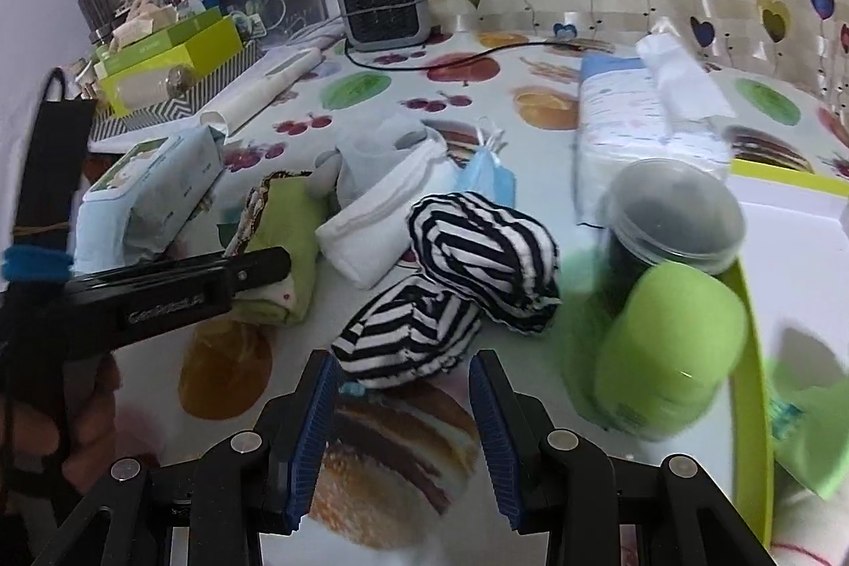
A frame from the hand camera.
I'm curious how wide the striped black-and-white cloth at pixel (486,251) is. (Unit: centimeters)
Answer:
Around 4.6 centimeters across.
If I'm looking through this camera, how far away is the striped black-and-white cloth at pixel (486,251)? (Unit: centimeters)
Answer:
I'd estimate 17.7 centimeters.
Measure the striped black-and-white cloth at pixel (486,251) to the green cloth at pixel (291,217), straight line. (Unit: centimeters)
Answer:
Approximately 12.5 centimeters.
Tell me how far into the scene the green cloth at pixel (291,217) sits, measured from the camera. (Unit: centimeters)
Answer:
Maybe 24.4 centimeters.
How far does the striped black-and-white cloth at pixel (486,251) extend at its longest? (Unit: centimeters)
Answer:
Around 8.0 centimeters long.
